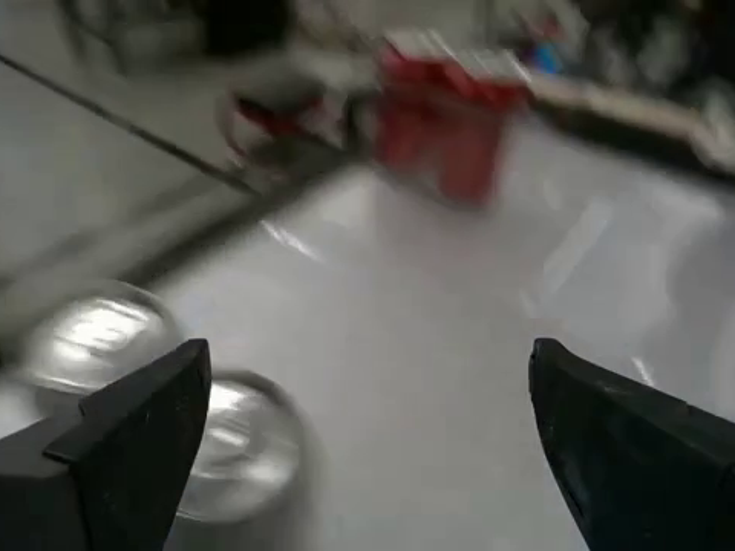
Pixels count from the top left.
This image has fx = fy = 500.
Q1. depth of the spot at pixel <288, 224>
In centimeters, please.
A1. 46.3cm.

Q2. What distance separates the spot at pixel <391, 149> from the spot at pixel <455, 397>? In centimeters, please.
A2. 27.8cm.

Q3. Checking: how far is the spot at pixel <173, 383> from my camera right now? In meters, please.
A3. 0.082m.

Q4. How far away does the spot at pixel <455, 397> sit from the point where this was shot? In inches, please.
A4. 13.0in.

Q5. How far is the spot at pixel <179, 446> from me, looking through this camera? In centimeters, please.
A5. 8.6cm.

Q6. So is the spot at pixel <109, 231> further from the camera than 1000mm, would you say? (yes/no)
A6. Yes.

